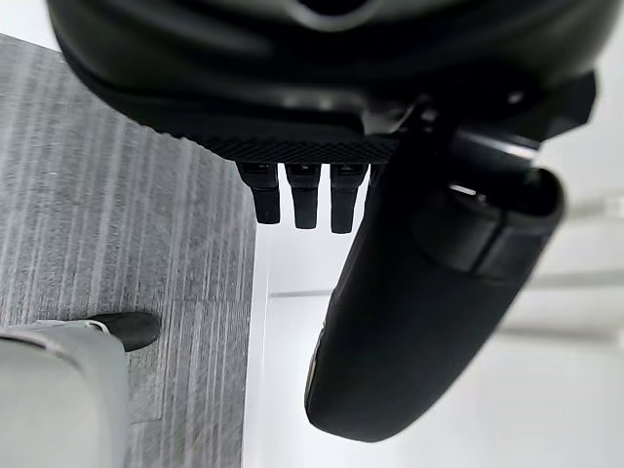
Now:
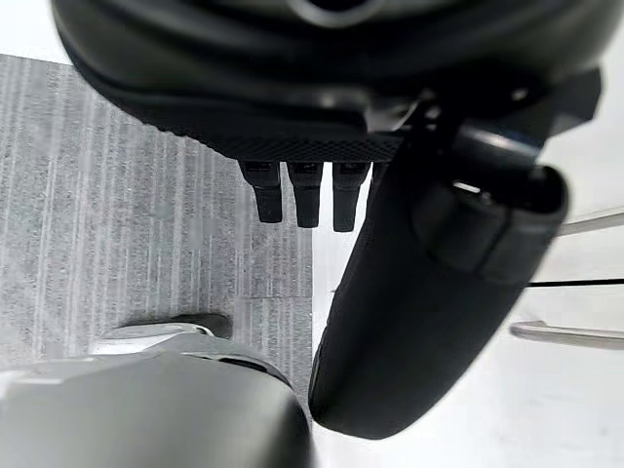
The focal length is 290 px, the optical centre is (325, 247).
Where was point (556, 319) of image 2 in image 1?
hidden
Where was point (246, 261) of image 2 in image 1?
[181, 261]
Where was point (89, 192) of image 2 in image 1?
[5, 172]
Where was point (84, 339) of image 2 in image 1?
out of view
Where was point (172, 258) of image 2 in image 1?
[95, 252]
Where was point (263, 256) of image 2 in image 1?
[201, 257]
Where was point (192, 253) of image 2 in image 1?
[119, 248]
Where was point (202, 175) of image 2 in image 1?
[139, 167]
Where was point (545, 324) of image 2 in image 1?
hidden
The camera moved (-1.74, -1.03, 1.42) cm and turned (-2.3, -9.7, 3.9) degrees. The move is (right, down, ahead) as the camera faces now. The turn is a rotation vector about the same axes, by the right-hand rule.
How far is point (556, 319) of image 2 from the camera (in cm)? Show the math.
Same point in image 1: hidden, so can't triangulate
Depth by eye ≈ 19.2 cm
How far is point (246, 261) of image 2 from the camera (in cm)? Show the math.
Same point in image 1: (181, 261)
Lens distortion: small
Without the rotation = (181, 261) rotated by (2.3, 9.7, -3.9) degrees = (239, 256)
Parallax in x = 239 − 246 = -7 px, too small to triangulate
Depth by eye ≈ 60.7 cm
